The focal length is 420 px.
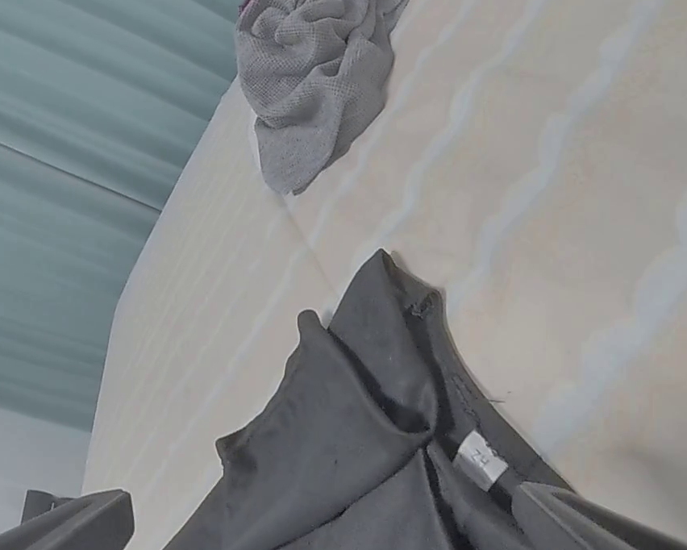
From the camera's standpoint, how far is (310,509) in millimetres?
201

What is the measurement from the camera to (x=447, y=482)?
0.476 feet

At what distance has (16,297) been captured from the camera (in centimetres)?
168.5

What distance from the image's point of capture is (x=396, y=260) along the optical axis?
0.780 feet

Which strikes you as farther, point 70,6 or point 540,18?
point 70,6

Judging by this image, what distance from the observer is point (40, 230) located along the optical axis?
153.9 centimetres

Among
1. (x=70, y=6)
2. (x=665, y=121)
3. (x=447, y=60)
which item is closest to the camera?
(x=665, y=121)

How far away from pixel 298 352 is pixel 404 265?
0.300 feet

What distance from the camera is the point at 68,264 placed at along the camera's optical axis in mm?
1666

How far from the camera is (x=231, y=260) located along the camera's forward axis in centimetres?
47.6

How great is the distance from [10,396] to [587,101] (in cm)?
291.0

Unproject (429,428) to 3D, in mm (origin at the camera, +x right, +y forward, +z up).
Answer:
(36, 166, -63)

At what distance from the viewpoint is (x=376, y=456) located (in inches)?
7.08

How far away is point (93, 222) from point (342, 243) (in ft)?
5.544

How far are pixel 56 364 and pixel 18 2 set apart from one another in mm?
1799

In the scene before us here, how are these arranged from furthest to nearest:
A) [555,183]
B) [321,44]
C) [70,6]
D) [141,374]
[70,6] → [141,374] → [321,44] → [555,183]

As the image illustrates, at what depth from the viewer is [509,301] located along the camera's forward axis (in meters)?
0.169

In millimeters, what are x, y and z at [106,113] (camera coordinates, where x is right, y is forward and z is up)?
(-879, 1371, 616)

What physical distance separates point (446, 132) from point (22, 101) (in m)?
1.693

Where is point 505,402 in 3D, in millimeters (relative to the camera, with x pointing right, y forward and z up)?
(63, 153, -48)

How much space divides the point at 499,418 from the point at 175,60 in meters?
1.599

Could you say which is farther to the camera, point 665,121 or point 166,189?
point 166,189
